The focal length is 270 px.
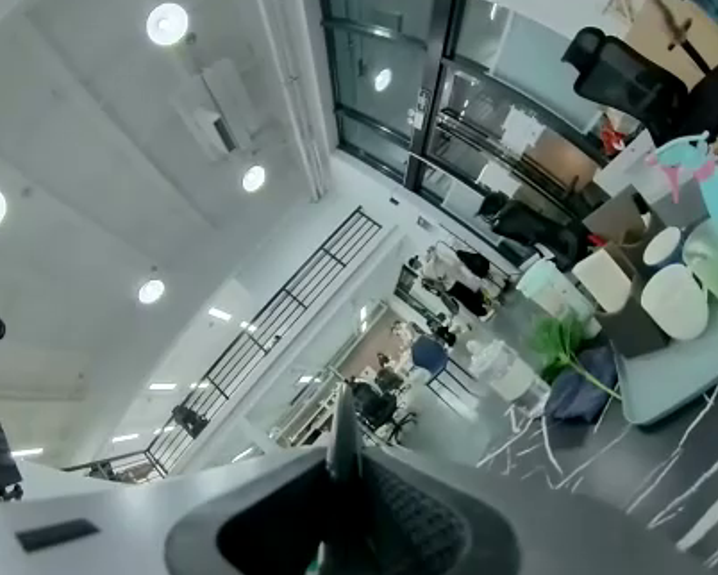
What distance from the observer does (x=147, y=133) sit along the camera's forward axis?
2908 millimetres

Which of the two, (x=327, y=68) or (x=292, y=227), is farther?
(x=292, y=227)

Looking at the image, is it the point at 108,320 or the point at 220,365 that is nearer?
the point at 108,320

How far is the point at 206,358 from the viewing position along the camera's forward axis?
4.67 meters

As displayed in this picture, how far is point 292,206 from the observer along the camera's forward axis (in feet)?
19.45

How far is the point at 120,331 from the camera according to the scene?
149.59 inches

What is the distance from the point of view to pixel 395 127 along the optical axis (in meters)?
4.03

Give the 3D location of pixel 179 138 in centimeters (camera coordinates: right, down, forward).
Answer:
(-262.6, -229.8, 332.8)

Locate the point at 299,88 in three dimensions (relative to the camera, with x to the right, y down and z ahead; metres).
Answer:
(-0.897, -3.175, 3.747)

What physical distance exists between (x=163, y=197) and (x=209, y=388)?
3583mm

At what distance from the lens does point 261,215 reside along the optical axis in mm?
5440

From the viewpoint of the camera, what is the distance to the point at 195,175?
12.760 ft

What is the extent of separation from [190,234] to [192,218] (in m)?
0.32

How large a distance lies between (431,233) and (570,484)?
5.02 metres

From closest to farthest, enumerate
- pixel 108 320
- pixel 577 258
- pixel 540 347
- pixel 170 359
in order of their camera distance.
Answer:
pixel 540 347 → pixel 577 258 → pixel 108 320 → pixel 170 359

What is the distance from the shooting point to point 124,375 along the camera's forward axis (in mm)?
4038

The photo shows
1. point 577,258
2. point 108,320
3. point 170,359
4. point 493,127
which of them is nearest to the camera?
point 577,258

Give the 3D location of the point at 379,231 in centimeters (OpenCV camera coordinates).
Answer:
(41.9, -114.2, 543.9)

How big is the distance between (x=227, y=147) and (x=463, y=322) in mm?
4750

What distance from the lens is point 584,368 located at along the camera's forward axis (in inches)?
15.51

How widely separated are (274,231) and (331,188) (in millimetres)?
1625

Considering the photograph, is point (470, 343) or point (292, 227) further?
point (292, 227)

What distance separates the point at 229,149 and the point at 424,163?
9.946ft
